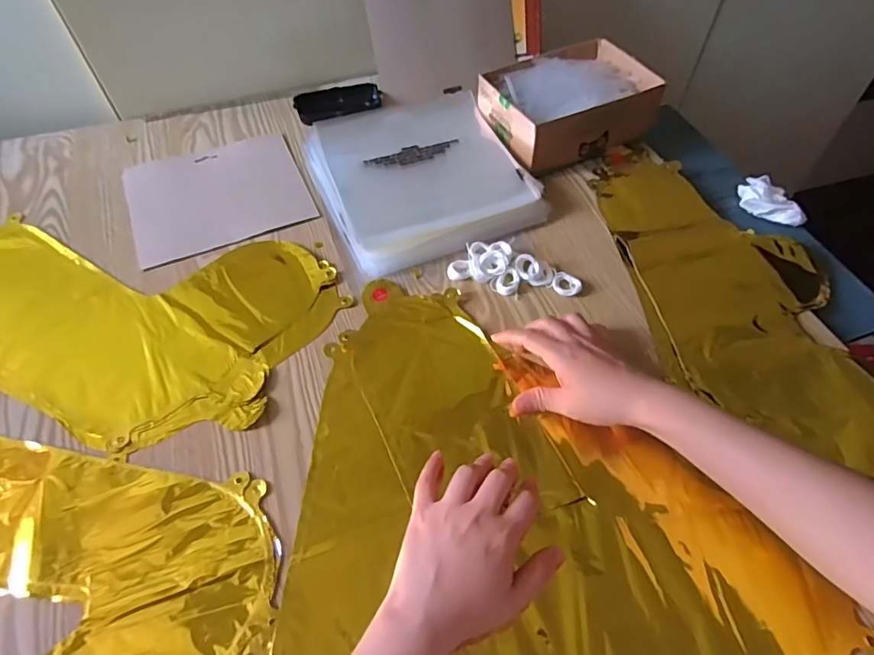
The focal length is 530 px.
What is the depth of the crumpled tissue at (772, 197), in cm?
59.8
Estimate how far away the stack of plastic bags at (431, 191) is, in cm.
60.3
